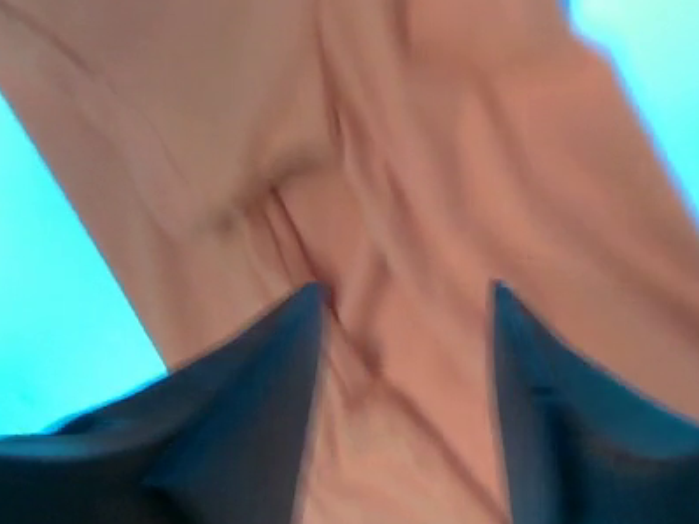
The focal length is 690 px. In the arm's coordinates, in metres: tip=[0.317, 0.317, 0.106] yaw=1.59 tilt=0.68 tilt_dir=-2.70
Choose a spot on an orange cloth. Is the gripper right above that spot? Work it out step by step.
Orange cloth: at (268, 23)
Where the gripper would land: (504, 199)
Error right in the picture ≈ -0.087 m
Error up in the picture ≈ 0.059 m
Picture right, in the arm's axes = (cos(yaw), sin(yaw)) = (cos(1.59), sin(1.59)) = (-0.019, 1.000)
Picture up, in the arm's axes = (-sin(yaw), cos(yaw)) = (-1.000, -0.019)
Move = error right × picture right + error up × picture up = -0.087 × (-0.019, 1.000) + 0.059 × (-1.000, -0.019) = (-0.057, -0.088) m
Target = tip + move = (0.317, 0.317) + (-0.057, -0.088) = (0.260, 0.229) m
Length of the move = √((-0.057)² + (-0.088)²) = 0.105 m
Lined up (within 0.02 m)? 0.105 ≥ 0.02, so no
